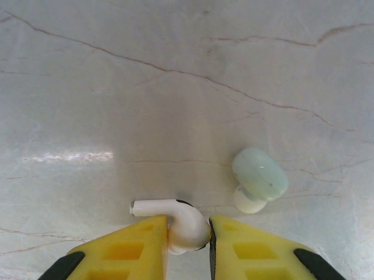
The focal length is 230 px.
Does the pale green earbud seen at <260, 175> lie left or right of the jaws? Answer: right
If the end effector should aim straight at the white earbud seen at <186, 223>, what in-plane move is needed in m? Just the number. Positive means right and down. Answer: [-0.001, -0.005]
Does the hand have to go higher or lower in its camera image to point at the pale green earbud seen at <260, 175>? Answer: up
